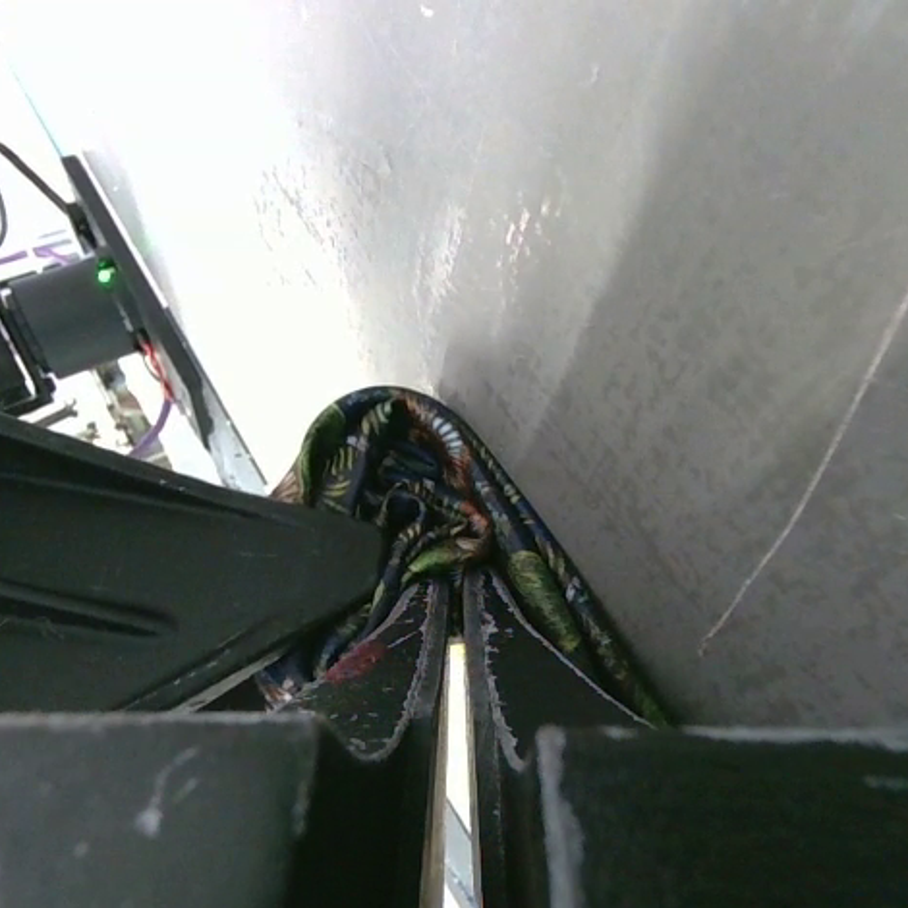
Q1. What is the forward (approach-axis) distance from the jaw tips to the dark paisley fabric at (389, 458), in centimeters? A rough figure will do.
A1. roughly 1 cm

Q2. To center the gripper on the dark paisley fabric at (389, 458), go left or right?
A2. left

